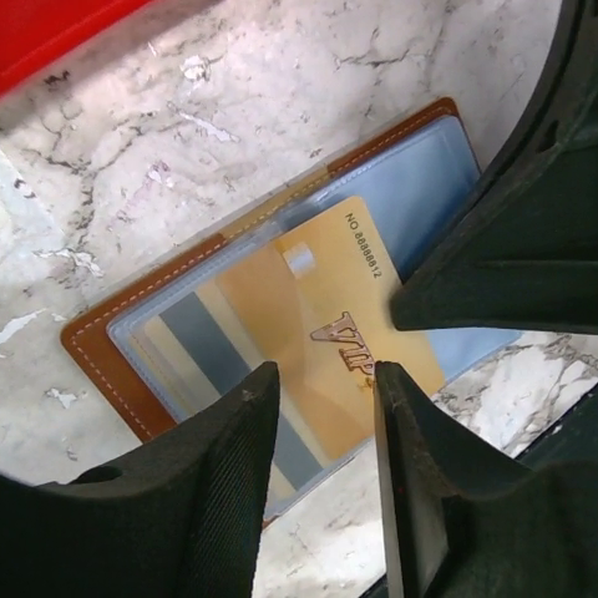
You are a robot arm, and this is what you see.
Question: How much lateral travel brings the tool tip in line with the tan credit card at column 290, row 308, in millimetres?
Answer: left: 13

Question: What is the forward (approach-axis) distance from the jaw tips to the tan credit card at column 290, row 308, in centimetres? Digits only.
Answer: 3.4

